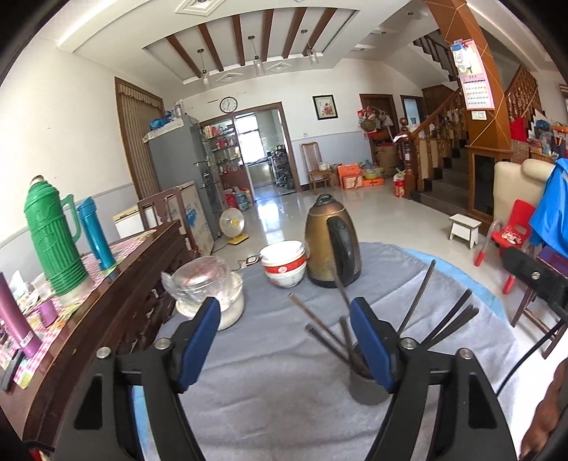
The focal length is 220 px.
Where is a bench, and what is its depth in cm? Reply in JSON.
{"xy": [277, 389], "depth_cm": 32.8}
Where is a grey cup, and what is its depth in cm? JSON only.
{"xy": [365, 388], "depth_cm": 24.7}
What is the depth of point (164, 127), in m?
2.275
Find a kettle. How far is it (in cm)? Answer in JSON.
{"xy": [332, 242], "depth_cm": 50.3}
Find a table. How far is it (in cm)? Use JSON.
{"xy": [269, 372], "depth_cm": 36.6}
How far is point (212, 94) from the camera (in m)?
3.570
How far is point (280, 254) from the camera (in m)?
0.574
